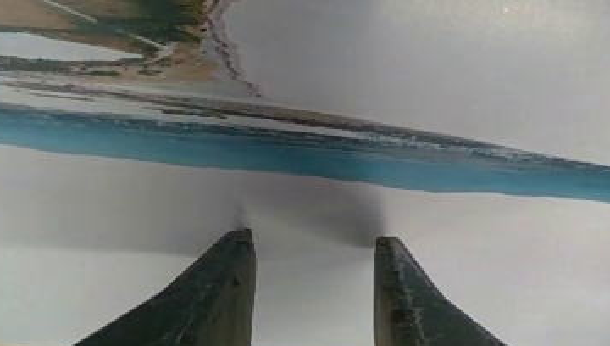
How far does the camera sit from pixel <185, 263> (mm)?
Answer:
152 millimetres.
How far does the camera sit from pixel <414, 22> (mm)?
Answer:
118 millimetres.
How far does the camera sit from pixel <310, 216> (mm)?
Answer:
146 millimetres.
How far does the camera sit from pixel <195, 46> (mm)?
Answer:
119 millimetres.
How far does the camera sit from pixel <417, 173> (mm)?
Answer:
140 millimetres.
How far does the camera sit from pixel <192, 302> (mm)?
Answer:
104 millimetres.
